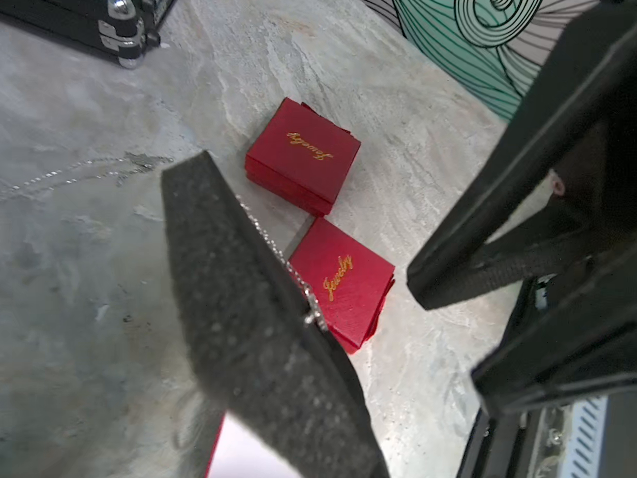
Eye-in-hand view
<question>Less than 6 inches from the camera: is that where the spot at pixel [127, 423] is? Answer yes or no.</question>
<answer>no</answer>
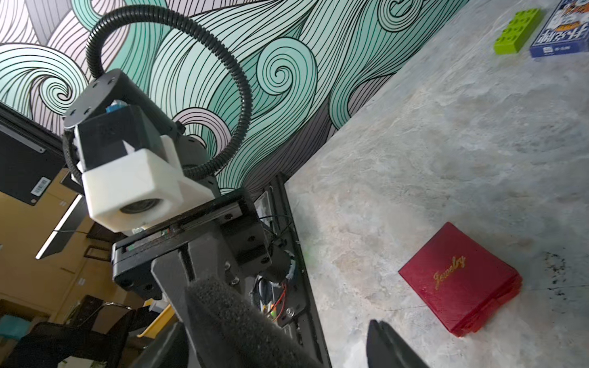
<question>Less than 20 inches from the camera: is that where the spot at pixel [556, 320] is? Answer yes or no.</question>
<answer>yes</answer>
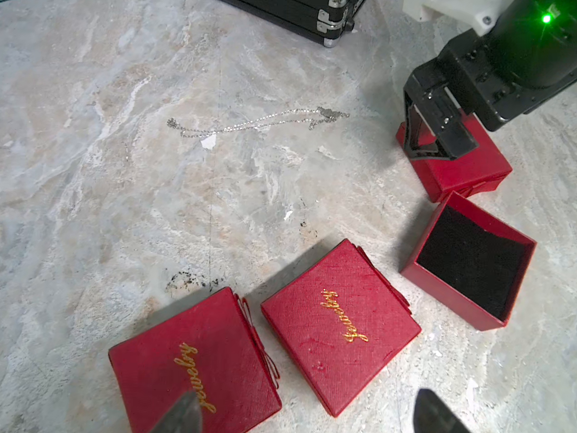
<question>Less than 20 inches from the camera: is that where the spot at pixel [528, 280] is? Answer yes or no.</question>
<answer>yes</answer>
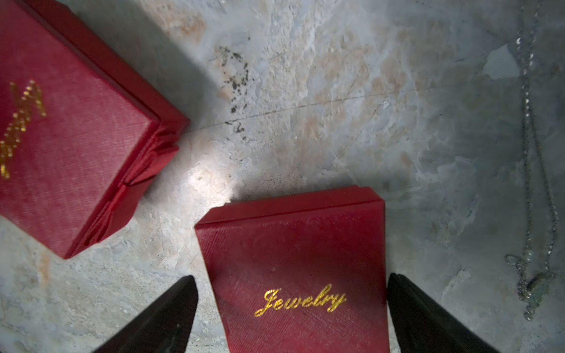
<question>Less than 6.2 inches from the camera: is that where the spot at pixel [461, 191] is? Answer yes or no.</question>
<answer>yes</answer>
